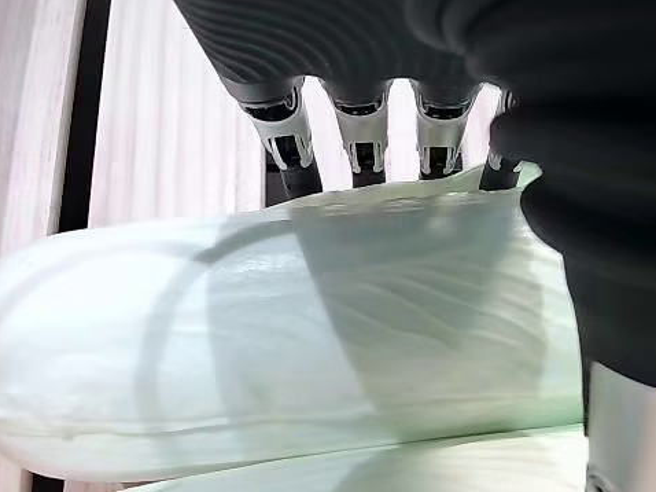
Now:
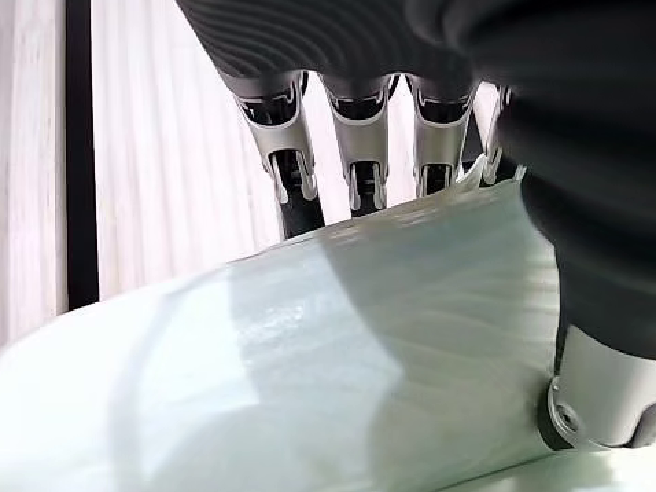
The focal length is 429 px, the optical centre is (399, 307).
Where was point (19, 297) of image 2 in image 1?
[11, 243]
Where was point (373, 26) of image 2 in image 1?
on the gripper
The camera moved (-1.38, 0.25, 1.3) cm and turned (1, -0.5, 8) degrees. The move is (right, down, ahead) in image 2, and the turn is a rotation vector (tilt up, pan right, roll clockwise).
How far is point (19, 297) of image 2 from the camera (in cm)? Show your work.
Match in image 1: (11, 243)
Lens distortion: small
Without the rotation = (11, 243) rotated by (-1, 0.5, -8) degrees = (14, 305)
Disparity in y = 305 - 297 = 8 px, too small to triangulate
Estimated depth ≈ 14.3 cm
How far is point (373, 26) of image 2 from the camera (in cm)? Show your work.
Match in image 1: it moves with the camera, so can't triangulate
Estimated depth ≈ 6.6 cm
